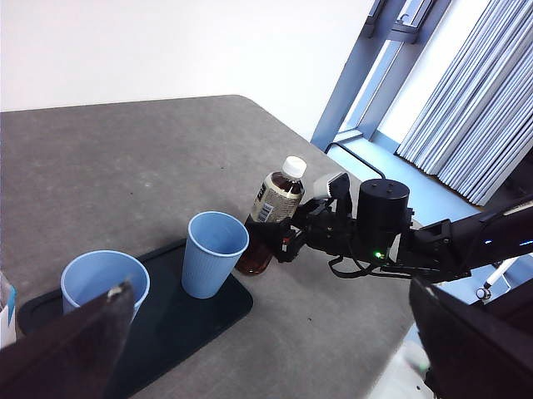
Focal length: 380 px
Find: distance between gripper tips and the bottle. about 410 mm
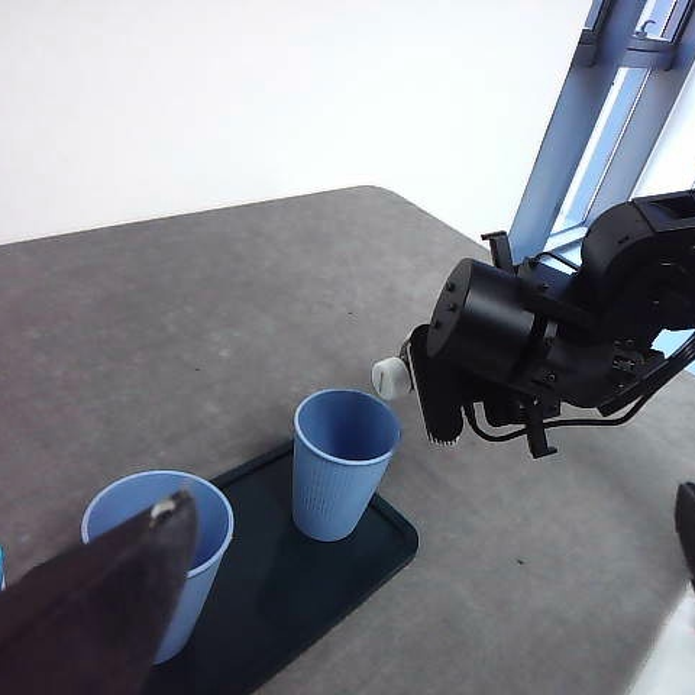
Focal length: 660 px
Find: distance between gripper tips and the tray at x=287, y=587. about 437 mm
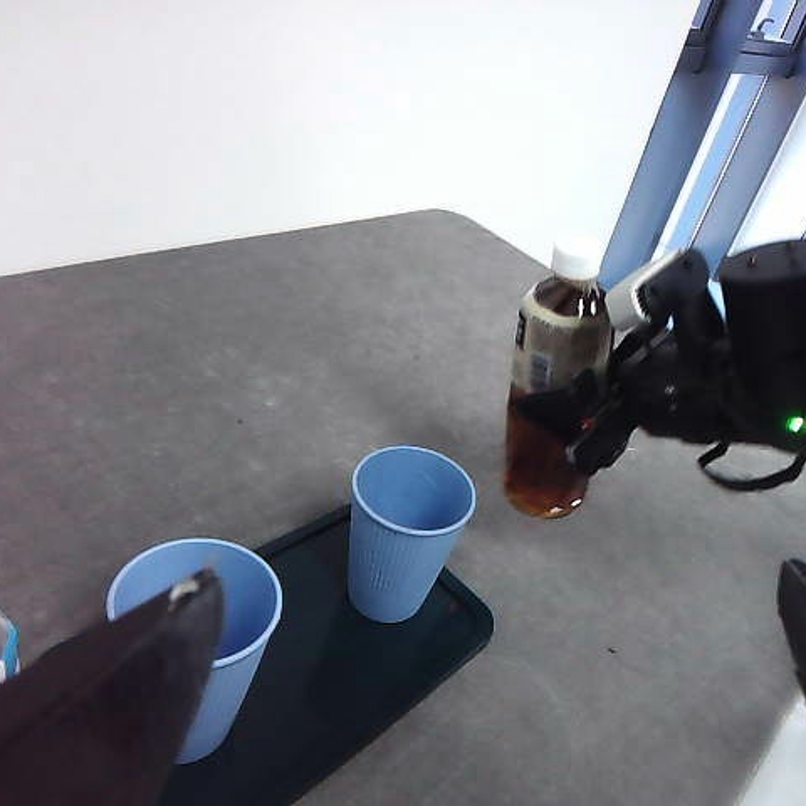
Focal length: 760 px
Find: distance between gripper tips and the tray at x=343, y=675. about 433 mm
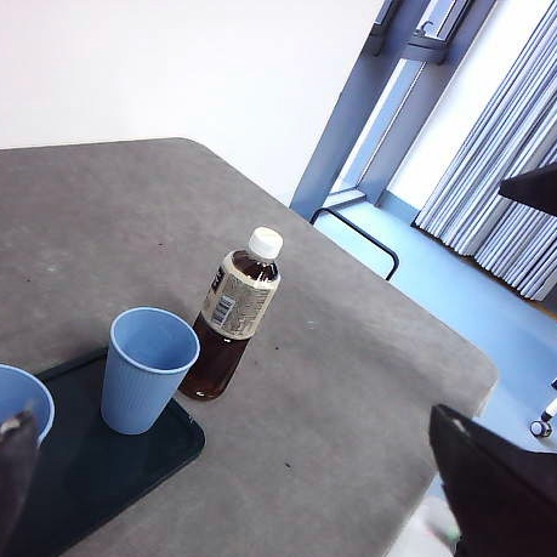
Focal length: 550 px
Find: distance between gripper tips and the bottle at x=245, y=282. about 412 mm
